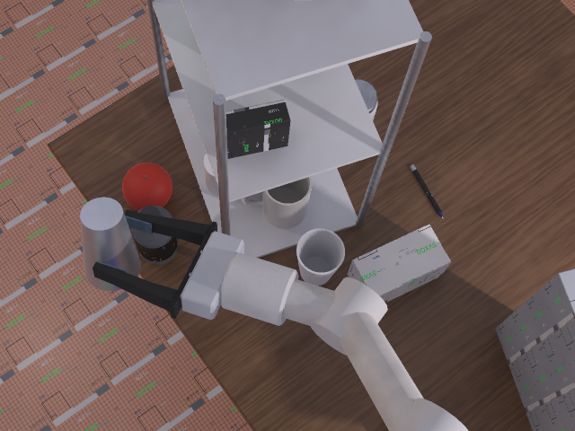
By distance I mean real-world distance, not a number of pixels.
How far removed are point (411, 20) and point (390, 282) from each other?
50.1cm

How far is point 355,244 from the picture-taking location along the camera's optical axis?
1421 millimetres

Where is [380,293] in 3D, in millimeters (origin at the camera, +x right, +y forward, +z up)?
(134, 1318, -112)

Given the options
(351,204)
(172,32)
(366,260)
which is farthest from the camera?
(351,204)

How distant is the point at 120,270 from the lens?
1043mm

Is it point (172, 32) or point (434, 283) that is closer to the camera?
point (172, 32)

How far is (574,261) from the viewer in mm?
1428

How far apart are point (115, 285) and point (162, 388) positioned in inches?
47.89

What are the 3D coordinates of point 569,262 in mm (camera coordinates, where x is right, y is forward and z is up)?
(437, 1427, -73)

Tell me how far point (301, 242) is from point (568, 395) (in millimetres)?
416

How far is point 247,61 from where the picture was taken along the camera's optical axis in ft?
2.93

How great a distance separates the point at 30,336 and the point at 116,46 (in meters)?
0.84

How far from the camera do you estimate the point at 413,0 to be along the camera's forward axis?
158.0 cm

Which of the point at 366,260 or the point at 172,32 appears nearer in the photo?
the point at 172,32

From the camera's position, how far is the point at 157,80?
1505 millimetres

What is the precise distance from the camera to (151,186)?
1.36 metres

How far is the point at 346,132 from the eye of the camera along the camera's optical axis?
117.5 cm
